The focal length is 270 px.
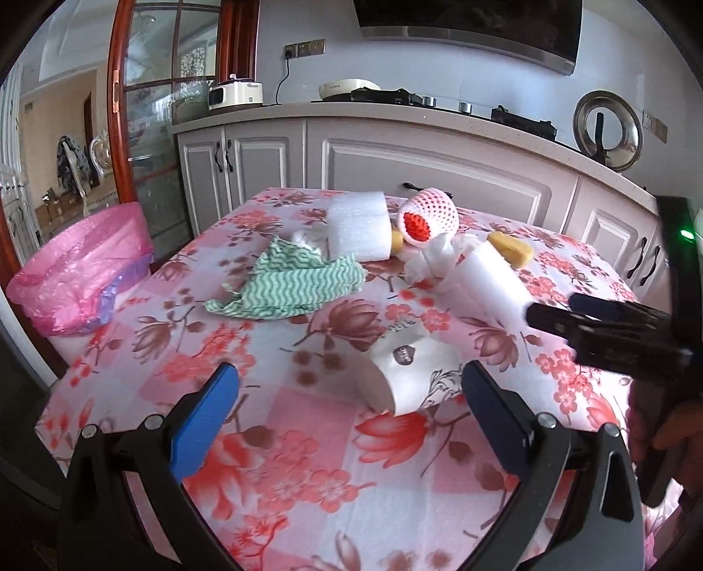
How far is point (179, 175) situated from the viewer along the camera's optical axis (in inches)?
46.20

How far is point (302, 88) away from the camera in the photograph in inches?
43.85

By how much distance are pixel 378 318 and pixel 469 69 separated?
3.837 feet

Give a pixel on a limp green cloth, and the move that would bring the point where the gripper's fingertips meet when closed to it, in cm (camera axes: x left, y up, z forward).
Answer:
[290, 286], offset (4.9, 3.7, 8.9)

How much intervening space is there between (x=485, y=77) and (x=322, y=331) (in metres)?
1.198

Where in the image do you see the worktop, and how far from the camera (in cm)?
[307,474], 13.3 cm

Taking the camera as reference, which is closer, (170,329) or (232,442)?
(232,442)

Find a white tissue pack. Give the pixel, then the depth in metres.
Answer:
[406, 367], 0.146 metres

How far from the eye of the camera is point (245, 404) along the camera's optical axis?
0.168m

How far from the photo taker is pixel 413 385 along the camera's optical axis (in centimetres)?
14.2

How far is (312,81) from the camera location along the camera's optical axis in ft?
3.521

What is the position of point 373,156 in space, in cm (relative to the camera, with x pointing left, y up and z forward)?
(-5.7, 34.5, 64.5)

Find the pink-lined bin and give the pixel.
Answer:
(83,272)

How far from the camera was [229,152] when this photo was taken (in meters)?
0.841

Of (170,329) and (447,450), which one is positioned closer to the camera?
(447,450)

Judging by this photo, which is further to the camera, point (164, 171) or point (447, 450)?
point (164, 171)

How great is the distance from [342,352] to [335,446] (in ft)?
0.257

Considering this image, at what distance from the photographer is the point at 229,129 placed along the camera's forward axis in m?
0.782

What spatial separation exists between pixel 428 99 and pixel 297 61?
96.3 centimetres

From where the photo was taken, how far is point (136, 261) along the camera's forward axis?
10.19 inches

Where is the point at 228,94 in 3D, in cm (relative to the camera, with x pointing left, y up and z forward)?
(56.0, 89.0, 90.7)
